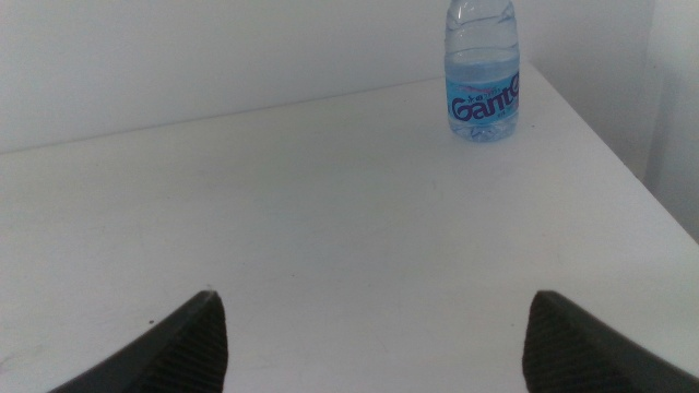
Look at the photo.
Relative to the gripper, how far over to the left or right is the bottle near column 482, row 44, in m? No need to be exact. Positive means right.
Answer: 0.10
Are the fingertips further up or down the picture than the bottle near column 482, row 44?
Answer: down
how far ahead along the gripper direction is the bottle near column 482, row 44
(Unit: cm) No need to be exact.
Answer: 34
